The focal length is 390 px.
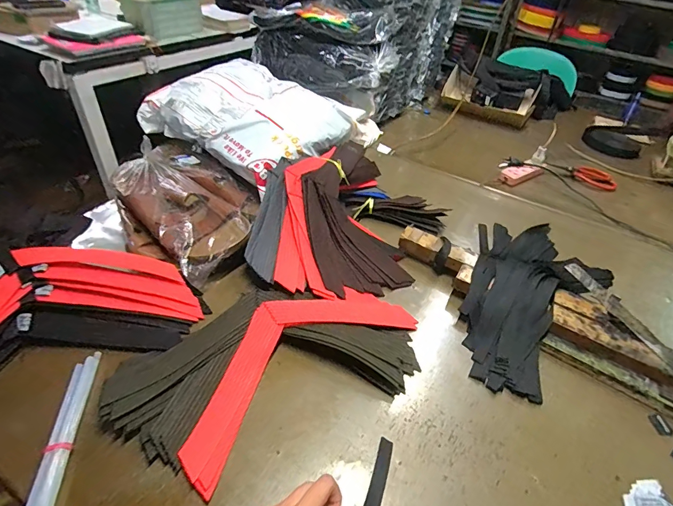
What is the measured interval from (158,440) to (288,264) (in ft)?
0.857

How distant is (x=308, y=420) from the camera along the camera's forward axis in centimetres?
45.5

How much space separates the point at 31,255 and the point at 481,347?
24.11 inches

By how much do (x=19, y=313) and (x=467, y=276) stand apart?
595mm

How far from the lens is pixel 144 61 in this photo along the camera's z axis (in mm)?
1378

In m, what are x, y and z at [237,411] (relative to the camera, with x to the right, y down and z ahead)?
(-0.113, 0.181, 0.451)

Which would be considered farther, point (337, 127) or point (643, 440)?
point (337, 127)

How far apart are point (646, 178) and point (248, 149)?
3.445 ft

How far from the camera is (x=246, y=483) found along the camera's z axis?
1.323 feet

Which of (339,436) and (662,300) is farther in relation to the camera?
(662,300)

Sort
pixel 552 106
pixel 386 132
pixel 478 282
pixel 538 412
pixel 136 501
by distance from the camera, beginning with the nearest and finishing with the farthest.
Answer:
pixel 136 501
pixel 538 412
pixel 478 282
pixel 386 132
pixel 552 106

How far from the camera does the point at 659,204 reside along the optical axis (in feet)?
3.306

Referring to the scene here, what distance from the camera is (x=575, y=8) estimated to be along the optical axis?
2.084m

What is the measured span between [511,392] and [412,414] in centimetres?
13.7

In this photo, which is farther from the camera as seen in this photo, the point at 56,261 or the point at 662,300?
the point at 662,300

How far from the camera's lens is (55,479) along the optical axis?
393 mm

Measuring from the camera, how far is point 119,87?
131.8 centimetres

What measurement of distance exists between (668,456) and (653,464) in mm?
26

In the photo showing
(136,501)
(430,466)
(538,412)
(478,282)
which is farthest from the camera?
(478,282)

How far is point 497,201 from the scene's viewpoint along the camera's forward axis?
2.733 ft

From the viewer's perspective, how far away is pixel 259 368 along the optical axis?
0.486 meters

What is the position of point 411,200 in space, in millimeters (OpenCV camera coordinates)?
(151, -107, 773)

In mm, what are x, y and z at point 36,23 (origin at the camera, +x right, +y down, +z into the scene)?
(-979, -750, 1302)
